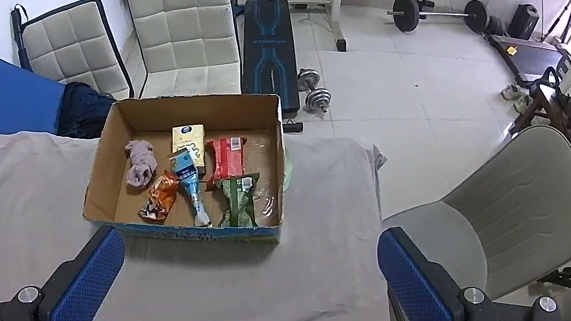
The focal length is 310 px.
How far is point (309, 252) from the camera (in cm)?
49.8
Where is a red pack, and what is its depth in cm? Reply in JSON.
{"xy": [224, 155], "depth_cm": 57.3}
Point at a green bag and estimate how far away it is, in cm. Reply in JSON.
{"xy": [237, 201], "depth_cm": 49.9}
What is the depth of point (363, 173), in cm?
57.8
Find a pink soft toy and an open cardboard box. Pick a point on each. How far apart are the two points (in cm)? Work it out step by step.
Pink soft toy: pixel (141, 161), depth ≈ 55.8 cm
Open cardboard box: pixel (102, 151), depth ≈ 52.5 cm
Difference across the image ≈ 7.0 cm
Depth difference = 55.8 − 52.5 = 3.3 cm
Straight-line distance = √(difference across the image² + depth difference²) = √(7.0² + 3.3²) = 7.7 cm
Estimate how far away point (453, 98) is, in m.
1.58
